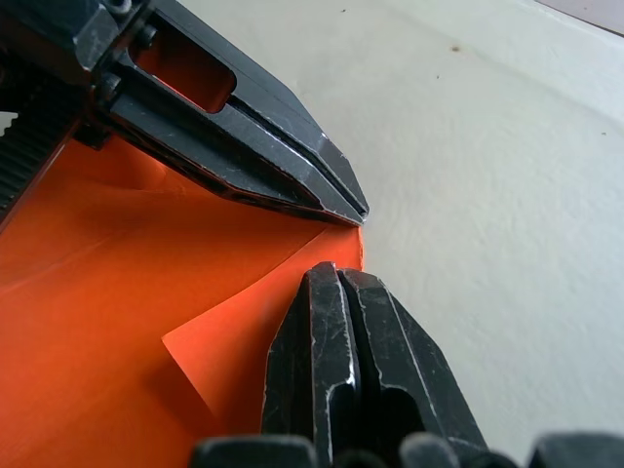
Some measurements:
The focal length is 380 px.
<question>Find which of the surface at 494,151 and the surface at 26,162 lies farther from the camera.</question>
<answer>the surface at 494,151</answer>
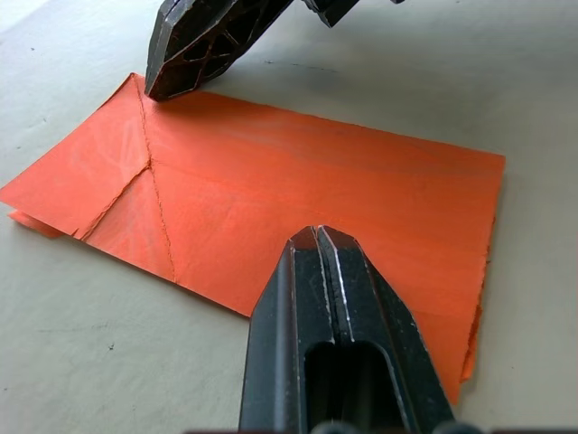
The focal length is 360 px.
<question>Find which of the surface at 320,308 and the surface at 40,106 lies farther from the camera.</question>
<answer>the surface at 40,106</answer>
